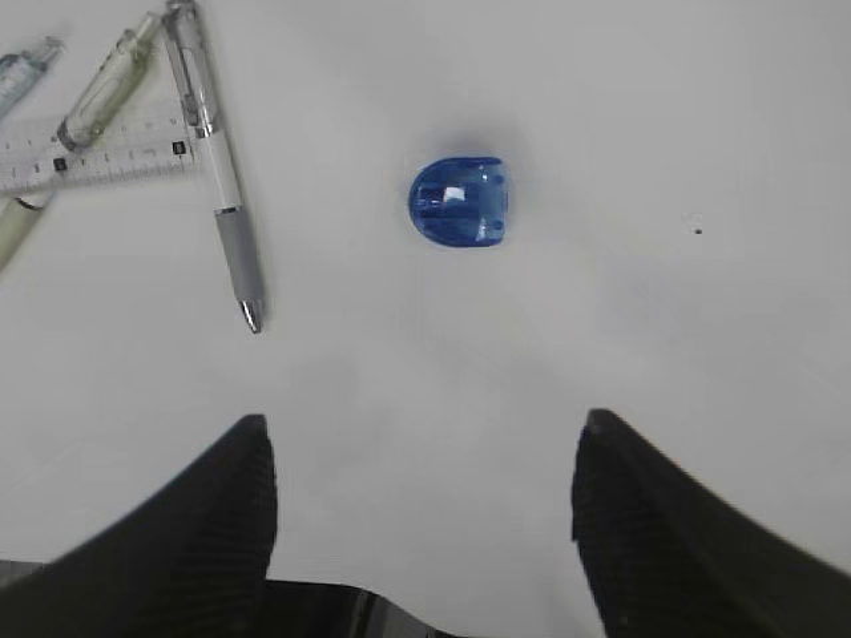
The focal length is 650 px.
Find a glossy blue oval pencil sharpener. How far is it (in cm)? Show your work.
Pixel: (459, 196)
Edge pixels: (408, 202), (507, 202)
Size in the image = 507 - 408 = 99 px
Physical size ≈ 4.0 cm
Depth = focal length × physical size / size in the image = 650 × 4.0 / 99 = 26.3 cm
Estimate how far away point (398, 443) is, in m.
0.304
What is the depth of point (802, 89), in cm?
26.5
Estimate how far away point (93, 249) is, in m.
0.288
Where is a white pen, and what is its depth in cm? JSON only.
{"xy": [184, 43], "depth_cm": 26.0}
